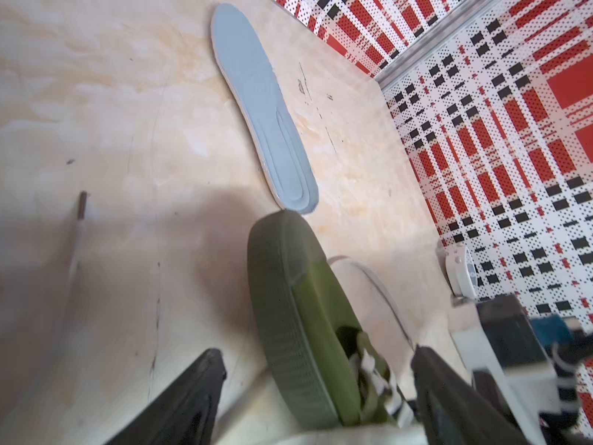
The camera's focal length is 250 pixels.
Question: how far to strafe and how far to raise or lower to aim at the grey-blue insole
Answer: 8.0cm to the left, 11.1cm up.

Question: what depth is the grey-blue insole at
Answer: About 27.0cm.

